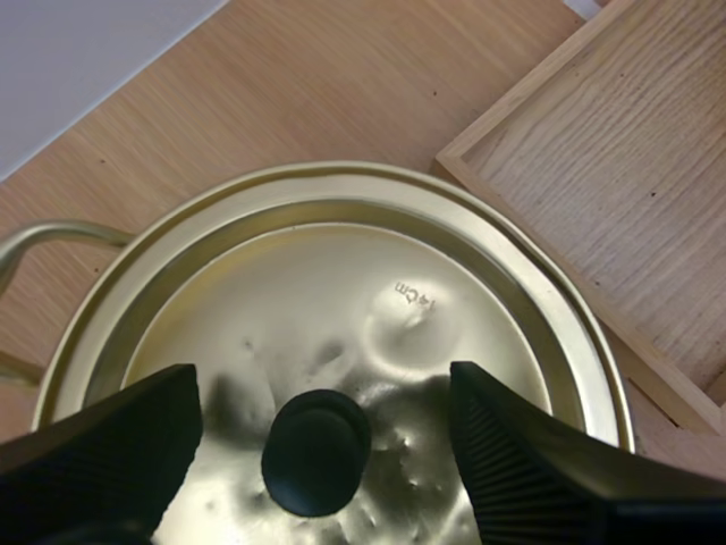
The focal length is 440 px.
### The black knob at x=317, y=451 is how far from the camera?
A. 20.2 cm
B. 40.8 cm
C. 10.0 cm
C

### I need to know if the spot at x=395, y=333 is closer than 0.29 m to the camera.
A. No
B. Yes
B

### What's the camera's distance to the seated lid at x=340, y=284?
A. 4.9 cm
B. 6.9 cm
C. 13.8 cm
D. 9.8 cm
C

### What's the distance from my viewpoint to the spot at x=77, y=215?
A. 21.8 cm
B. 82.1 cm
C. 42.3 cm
A

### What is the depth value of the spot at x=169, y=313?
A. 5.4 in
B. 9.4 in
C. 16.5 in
A

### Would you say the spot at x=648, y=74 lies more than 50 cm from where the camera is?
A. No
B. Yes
A

